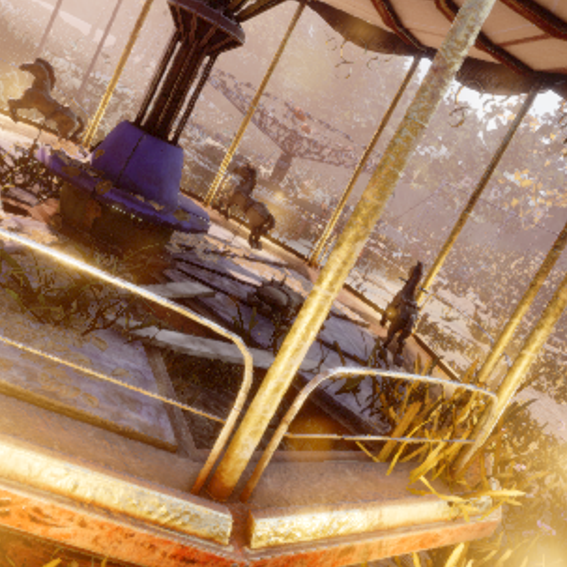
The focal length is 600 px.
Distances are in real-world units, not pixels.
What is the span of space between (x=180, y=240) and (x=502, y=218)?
77.8 metres

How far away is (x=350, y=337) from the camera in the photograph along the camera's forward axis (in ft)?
20.9

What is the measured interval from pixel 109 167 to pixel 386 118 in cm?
447

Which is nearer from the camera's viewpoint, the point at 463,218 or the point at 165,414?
the point at 165,414

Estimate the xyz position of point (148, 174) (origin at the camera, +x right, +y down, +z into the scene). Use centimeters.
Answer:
(-115, -94, 519)

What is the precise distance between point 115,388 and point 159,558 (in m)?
1.12

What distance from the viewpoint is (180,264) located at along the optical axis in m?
5.85

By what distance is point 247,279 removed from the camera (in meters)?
6.58

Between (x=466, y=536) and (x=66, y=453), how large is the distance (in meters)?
2.35

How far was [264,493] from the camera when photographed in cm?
266

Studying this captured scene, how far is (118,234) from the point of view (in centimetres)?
519

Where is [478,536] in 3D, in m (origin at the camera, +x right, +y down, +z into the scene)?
(1.15, 1.48, 3.52)

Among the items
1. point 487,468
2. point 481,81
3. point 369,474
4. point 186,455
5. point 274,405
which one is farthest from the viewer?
point 481,81

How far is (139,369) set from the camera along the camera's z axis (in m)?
3.39

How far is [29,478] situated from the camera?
6.72 feet

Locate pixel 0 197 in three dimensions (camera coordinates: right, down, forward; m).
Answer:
(-2.41, -0.74, 5.22)

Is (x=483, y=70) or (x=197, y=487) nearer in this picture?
(x=197, y=487)

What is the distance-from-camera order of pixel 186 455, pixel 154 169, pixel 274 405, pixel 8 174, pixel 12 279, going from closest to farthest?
pixel 274 405, pixel 186 455, pixel 12 279, pixel 154 169, pixel 8 174

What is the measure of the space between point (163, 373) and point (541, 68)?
17.4ft

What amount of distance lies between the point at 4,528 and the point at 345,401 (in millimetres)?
2561

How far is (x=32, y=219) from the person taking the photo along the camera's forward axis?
507cm

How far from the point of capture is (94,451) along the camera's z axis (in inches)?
93.2

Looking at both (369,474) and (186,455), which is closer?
(186,455)
